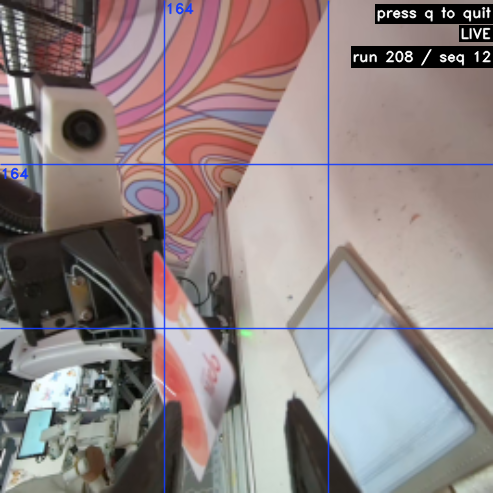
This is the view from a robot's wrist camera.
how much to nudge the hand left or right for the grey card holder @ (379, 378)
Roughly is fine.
Right: 103 mm.

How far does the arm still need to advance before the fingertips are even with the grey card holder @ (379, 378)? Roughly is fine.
76 mm.

